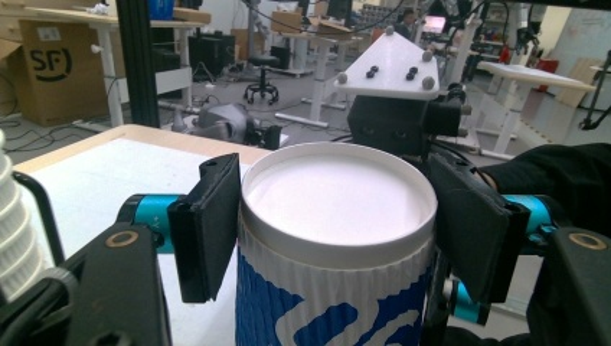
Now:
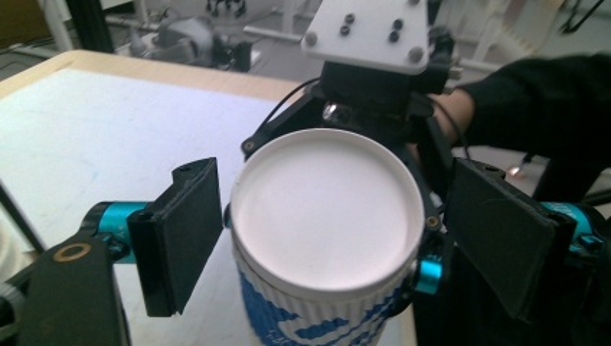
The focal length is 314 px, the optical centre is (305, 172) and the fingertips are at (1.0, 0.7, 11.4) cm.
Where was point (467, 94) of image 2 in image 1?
[489, 177]
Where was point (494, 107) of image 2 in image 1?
[518, 186]
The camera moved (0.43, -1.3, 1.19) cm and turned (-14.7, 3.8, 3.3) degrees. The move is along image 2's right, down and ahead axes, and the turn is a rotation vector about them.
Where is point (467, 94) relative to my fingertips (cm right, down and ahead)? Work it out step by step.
In image 1: (489, 177)
Lens distortion: small
Corrected for the turn = (489, 177) rotated by (14.7, -3.8, -3.3) degrees = (465, 86)
Disparity in y = 86 − 94 = -8 px, too small to triangulate
Depth by eye ≈ 26.9 cm
Right of the camera ≈ 14.0 cm
Down from the camera ≈ -6.8 cm
Offset = (right, down, depth) − fingertips = (14.0, -6.8, 26.9) − (1.0, 0.7, 11.4) = (13.0, -7.5, 15.5) cm
Between the fingers? no
